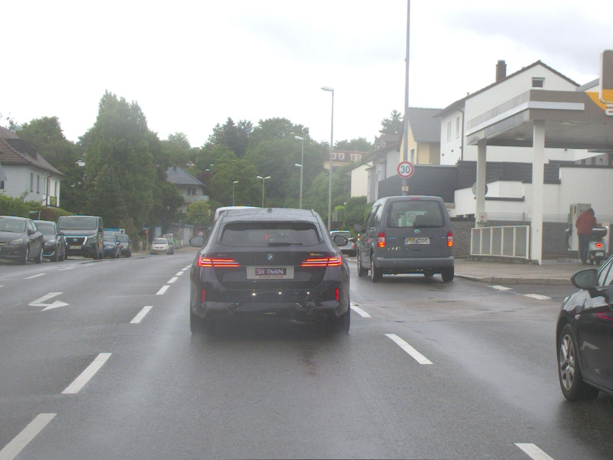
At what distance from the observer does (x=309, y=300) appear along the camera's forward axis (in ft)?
46.9

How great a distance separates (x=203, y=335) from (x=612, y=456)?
22.6 feet

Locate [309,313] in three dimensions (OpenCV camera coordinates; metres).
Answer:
(0.03, 0.91, 14.36)

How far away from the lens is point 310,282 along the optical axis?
47.3 ft

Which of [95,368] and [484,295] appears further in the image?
[484,295]

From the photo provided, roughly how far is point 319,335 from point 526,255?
1102 inches

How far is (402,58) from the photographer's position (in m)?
45.1

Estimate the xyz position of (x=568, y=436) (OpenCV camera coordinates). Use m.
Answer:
(1.77, 1.38, 8.84)

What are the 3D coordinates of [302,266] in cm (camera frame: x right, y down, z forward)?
(-5, 39, 1429)

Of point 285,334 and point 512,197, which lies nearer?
point 285,334

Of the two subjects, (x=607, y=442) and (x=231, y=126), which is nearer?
(x=607, y=442)

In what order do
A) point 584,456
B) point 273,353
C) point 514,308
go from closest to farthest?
1. point 584,456
2. point 273,353
3. point 514,308

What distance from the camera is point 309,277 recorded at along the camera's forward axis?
14.4 metres

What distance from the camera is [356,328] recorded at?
47.4ft

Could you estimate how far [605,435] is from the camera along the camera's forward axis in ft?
29.3

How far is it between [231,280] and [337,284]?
1154mm

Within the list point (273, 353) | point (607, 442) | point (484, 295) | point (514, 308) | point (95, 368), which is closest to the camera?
point (607, 442)

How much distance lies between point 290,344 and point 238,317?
64 cm

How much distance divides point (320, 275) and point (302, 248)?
0.36 meters

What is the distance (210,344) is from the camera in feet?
47.2

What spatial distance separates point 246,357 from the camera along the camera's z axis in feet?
46.1

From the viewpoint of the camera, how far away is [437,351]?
551 inches

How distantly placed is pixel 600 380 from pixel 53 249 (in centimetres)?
3606
